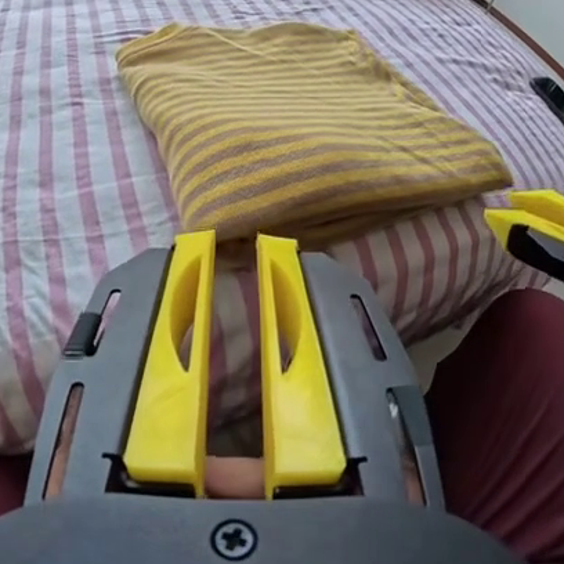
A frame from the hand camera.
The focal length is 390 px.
What distance separates pixel 372,224 from pixel 120,115, in cm? Round it. Just the number.
=> 31
So how far away from us is pixel 25,114 in this picture, in cm? Round it. Just the number.
=> 36
Checking: how far is pixel 120,115 from my camera right now, in cm? Round it. Just the number.
=> 39
So is pixel 31,14 further from the camera than 25 cm, would you say? Answer yes or no.
=> yes
Need depth of pixel 306,166 from the camera. Report lengths in cm. Round it. Just the number.
=> 30
Depth of pixel 520,54 from the viewer, in cm? Round it. Just the number.
=> 72
Can you tell how far pixel 372,224 is from the camera, in cm? Round it. Just the number.
=> 37
Depth reading at pixel 33,78, in cm? Round it. Just the number.
=> 39
